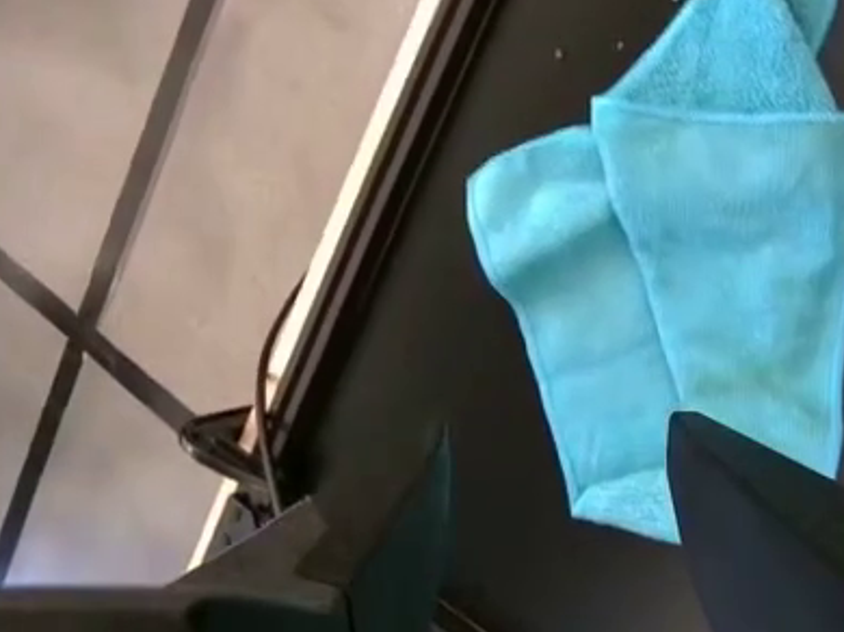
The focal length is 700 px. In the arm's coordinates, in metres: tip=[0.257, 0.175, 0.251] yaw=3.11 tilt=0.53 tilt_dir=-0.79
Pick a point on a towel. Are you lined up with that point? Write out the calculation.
Towel: pixel (719, 293)
Where the gripper would land: (720, 362)
Error right in the image ≈ 0.000 m
Error up in the image ≈ 0.032 m
Image right, in the arm's axes = (cos(yaw), sin(yaw)) = (cos(3.11), sin(3.11)) = (-1.000, 0.032)
Image up, in the arm's axes = (-sin(yaw), cos(yaw)) = (-0.032, -1.000)
Move = error right × image right + error up × image up = 0.000 × (-1.000, 0.032) + 0.032 × (-0.032, -1.000) = (-0.001, -0.032) m
Goal = tip + move = (0.257, 0.175) + (-0.001, -0.032) = (0.256, 0.143) m
Length of the move = √((-0.001)² + (-0.032)²) = 0.032 m
Lined up (within 0.02 m)? 0.032 ≥ 0.02, so no
